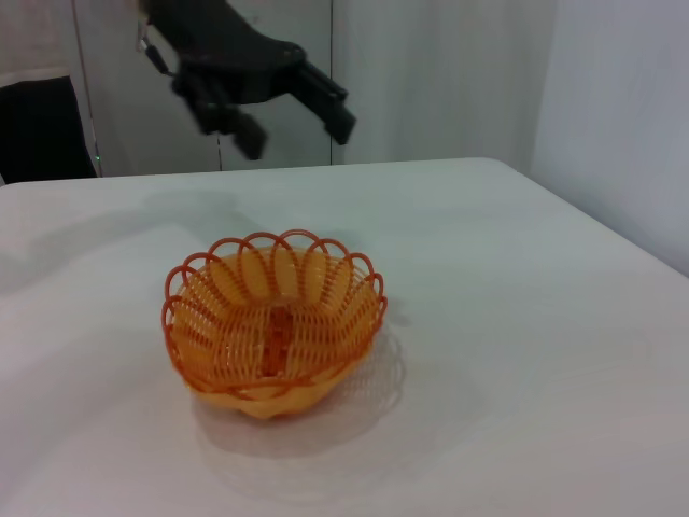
How far does the surface at column 162, row 156 lie from the point of view of this shot in centimeters?
The surface at column 162, row 156 sits about 171.8 centimetres away.
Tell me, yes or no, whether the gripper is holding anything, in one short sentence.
No, the gripper's jaws are empty.
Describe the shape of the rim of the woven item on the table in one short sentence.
The rim is roughly round with a scalloped edge of looping arches.
Looking at this photo, what's the depth of the surface at column 39, row 243 in centimeters?
About 59.6 centimetres.
I need to know which is nearer the camera, the basket at column 275, row 329 or the surface at column 259, row 228.
The nearer one is the basket at column 275, row 329.
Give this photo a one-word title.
Basket
